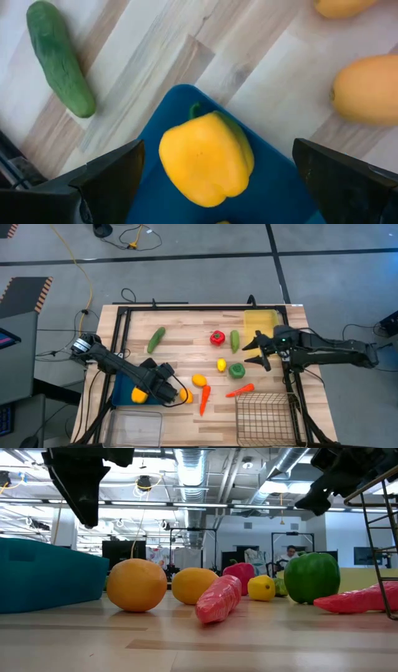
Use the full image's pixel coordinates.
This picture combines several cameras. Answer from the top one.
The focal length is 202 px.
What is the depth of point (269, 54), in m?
0.211
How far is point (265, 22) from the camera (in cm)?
21.0
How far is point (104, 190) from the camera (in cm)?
7.1
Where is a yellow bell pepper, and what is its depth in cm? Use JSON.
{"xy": [208, 156], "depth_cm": 15.8}
